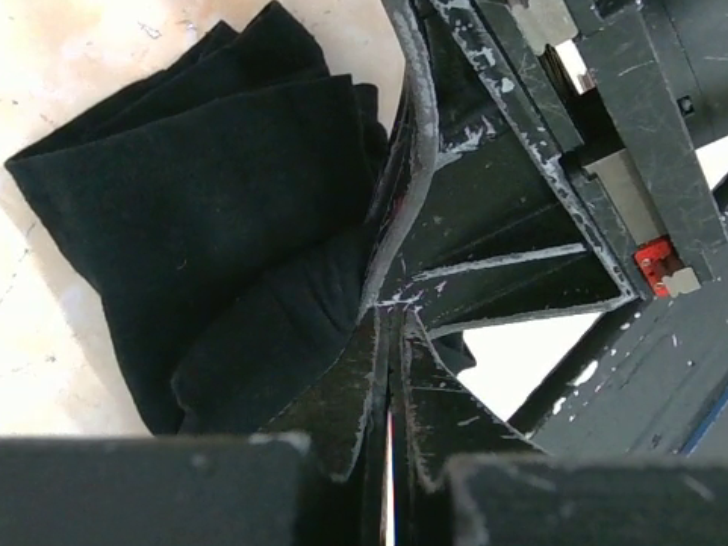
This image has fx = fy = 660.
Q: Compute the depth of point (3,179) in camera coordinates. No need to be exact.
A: About 0.18 metres
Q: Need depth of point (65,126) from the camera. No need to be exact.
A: About 0.18 metres
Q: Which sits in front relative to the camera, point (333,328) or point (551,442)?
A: Point (333,328)
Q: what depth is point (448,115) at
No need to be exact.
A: About 0.13 metres
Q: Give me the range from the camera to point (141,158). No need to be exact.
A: About 0.17 metres
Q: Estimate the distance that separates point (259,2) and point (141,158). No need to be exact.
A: About 0.07 metres
